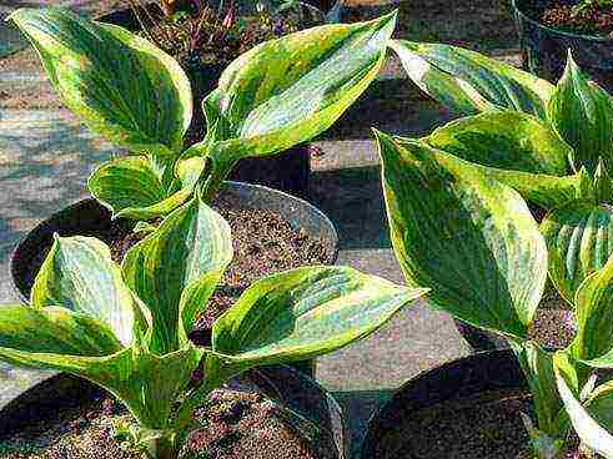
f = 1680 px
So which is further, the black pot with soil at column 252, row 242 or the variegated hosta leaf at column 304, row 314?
the black pot with soil
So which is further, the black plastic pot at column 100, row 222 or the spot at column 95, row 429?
the black plastic pot at column 100, row 222
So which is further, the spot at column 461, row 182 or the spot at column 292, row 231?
the spot at column 292, row 231
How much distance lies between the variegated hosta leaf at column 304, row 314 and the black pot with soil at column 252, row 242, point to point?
28.8 cm
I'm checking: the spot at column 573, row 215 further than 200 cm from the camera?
no
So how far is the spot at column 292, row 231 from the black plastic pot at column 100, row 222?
12.5 cm
